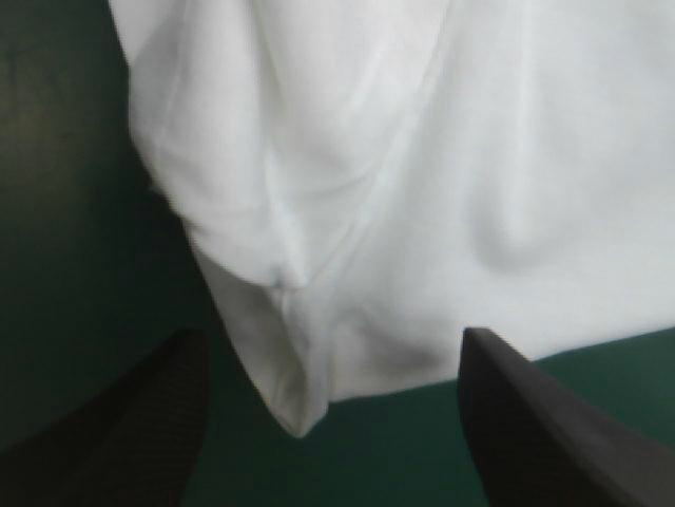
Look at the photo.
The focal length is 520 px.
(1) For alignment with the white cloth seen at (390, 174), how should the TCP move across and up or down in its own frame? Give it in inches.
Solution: You'd move 0.5 inches right and 1.6 inches up.
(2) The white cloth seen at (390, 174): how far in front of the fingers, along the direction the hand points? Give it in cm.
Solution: I'd say 1.8 centimeters.
